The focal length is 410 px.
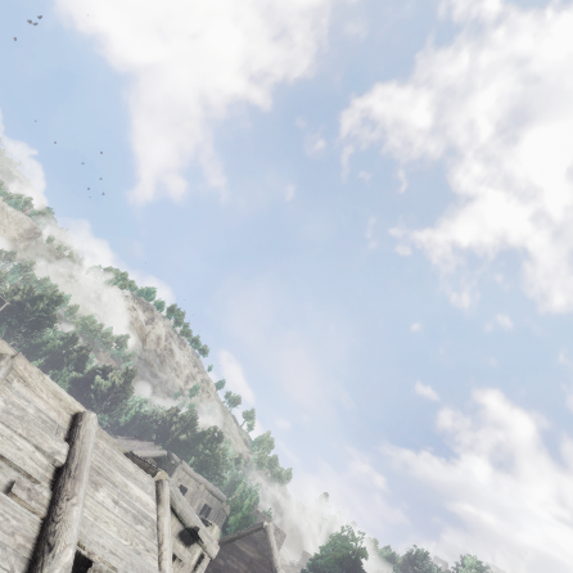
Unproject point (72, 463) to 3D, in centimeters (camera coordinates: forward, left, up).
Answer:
(749, 387, -312)

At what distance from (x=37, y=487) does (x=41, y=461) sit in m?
0.56

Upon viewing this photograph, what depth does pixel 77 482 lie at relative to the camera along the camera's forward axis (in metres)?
7.12

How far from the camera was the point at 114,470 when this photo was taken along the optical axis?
29.2 ft

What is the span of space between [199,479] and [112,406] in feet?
148

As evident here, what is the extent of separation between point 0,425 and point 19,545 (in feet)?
6.59

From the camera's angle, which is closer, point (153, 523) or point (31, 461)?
point (31, 461)

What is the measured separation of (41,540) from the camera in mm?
5997

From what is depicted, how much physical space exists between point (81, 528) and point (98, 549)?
1.38 feet

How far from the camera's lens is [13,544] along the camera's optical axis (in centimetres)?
567

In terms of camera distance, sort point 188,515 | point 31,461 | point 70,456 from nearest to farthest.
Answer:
point 31,461, point 70,456, point 188,515

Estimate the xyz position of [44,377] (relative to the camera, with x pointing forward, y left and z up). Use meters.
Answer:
(8.69, 5.20, -1.89)

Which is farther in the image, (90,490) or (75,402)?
(75,402)

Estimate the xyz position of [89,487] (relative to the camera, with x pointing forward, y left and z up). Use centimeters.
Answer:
(784, 371, -368)

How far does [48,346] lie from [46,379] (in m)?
79.3

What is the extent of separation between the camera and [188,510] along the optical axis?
10.6m

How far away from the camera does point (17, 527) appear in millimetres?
5896

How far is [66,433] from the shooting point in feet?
27.4

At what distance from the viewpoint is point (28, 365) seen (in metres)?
8.52

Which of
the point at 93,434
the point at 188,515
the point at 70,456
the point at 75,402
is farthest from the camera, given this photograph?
the point at 188,515

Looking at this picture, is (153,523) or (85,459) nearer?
(85,459)

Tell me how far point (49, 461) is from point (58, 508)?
1.10 m

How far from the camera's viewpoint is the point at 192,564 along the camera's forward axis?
10.5m
